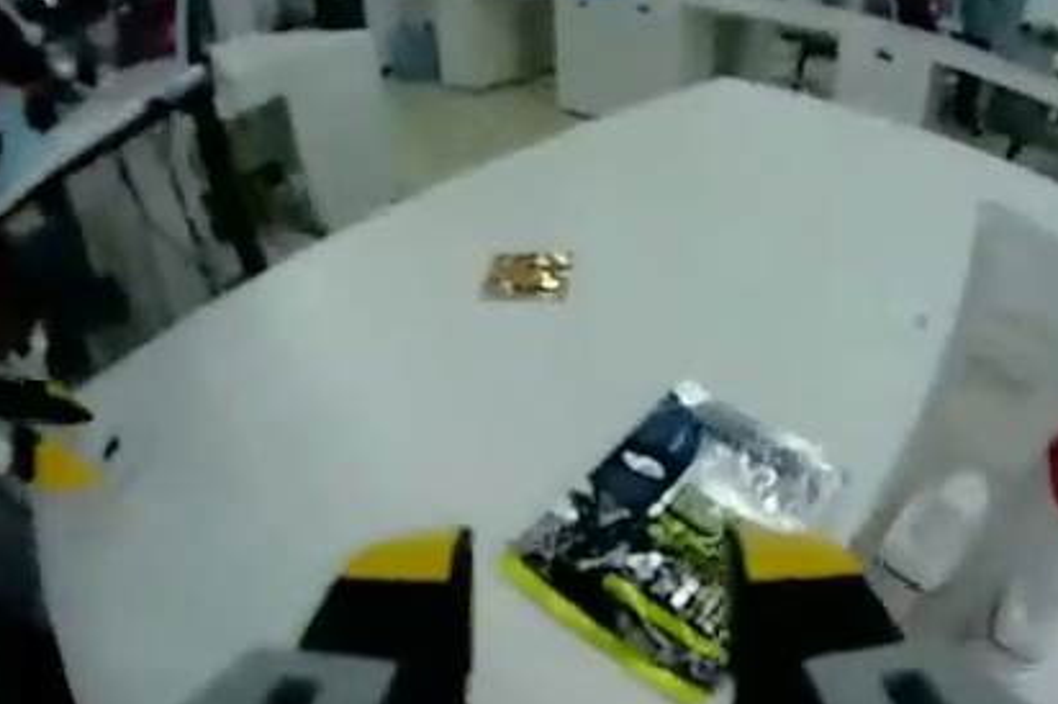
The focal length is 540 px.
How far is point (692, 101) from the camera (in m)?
0.833
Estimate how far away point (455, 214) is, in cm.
51.4
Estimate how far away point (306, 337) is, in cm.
36.5
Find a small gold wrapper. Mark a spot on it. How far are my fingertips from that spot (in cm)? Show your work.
Where the fingertips would meet: pixel (643, 511), depth ≈ 12.8 cm
Small gold wrapper: pixel (520, 273), depth ≈ 43.2 cm
Forward = object depth - fingertip depth = 43.2 - 12.8 = 30.4 cm
Right of the fingertips ≈ -7.5 cm
Down from the fingertips ≈ -7.0 cm
Straight-line distance = sqrt(forward^2 + right^2 + down^2) = sqrt(30.4^2 + (-7.5)^2 + (-7.0)^2) = 32.1 cm
